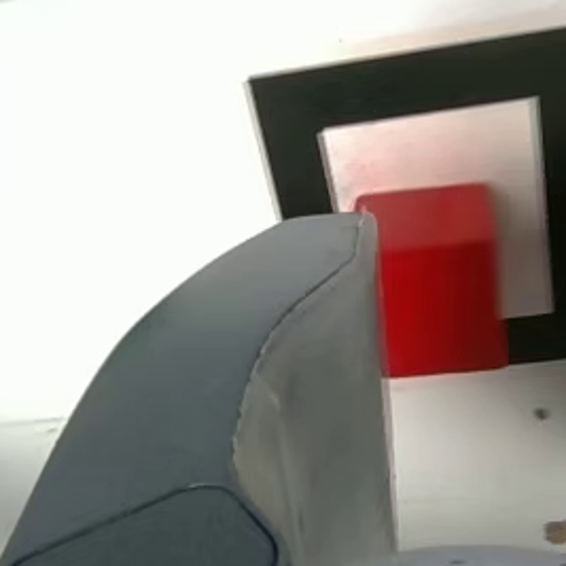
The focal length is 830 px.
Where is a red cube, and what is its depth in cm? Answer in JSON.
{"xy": [437, 232], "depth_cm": 21.8}
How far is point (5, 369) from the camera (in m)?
0.292
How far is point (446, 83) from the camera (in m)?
0.231
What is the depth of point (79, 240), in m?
0.264
